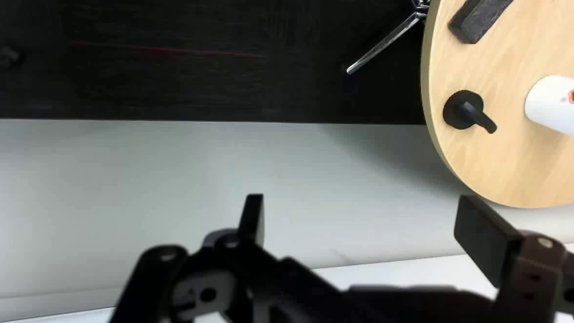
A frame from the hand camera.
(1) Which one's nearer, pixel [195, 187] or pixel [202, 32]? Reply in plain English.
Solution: In the comparison between pixel [195, 187] and pixel [202, 32], the closer to the camera is pixel [195, 187].
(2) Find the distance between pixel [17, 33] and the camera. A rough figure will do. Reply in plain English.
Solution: Pixel [17, 33] sits 111 cm from the camera.
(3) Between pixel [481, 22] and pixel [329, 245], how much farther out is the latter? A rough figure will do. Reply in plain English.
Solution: Relative to pixel [481, 22], pixel [329, 245] is further back by 10 cm.
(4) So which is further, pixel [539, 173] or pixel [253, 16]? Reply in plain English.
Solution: For pixel [539, 173] versus pixel [253, 16], the deeper object is pixel [253, 16].
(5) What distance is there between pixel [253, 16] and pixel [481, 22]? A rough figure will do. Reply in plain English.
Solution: The actual distance between pixel [253, 16] and pixel [481, 22] is close to 84 cm.
